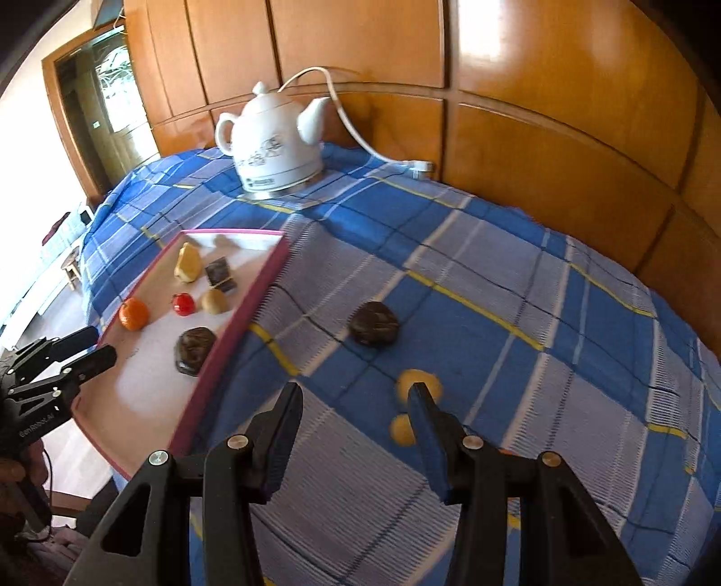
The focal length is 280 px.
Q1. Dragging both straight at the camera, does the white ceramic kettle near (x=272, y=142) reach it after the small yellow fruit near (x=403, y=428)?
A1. yes

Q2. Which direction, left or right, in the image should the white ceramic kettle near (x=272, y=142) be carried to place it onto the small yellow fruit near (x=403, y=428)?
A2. right

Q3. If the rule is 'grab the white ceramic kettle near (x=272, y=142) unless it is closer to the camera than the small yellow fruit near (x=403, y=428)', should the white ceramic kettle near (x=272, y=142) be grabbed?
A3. yes

